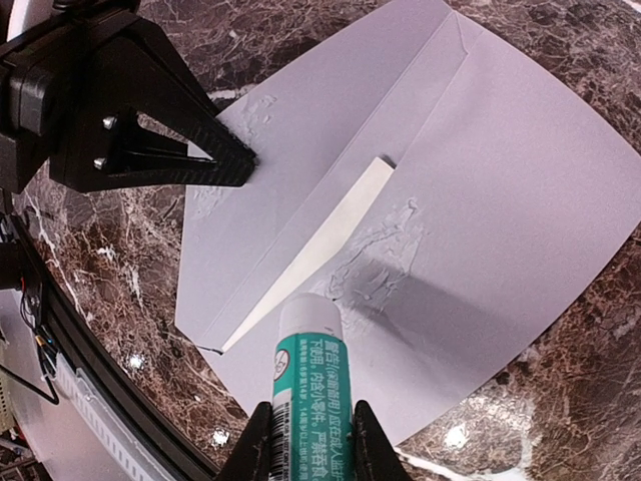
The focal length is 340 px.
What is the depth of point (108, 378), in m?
0.249
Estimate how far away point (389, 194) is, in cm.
13.5
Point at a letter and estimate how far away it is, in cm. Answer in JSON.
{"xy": [481, 200], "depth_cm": 11.9}
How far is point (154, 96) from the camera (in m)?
0.103
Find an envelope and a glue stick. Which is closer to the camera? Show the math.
Envelope: pixel (501, 200), depth ≈ 11.6 cm
Glue stick: pixel (309, 352), depth ≈ 9.2 cm
Depths: 9.2 < 11.6
Closer to the camera: glue stick
